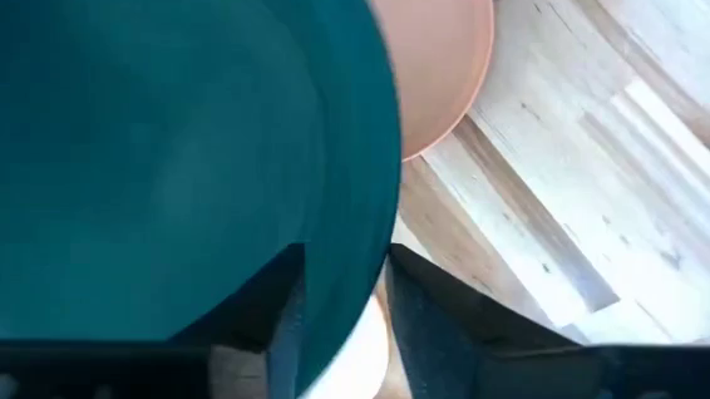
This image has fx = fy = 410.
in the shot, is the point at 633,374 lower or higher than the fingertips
lower

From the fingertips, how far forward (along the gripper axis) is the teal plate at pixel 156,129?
4.6 centimeters

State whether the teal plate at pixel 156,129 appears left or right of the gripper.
left

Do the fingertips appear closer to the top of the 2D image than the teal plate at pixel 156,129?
no

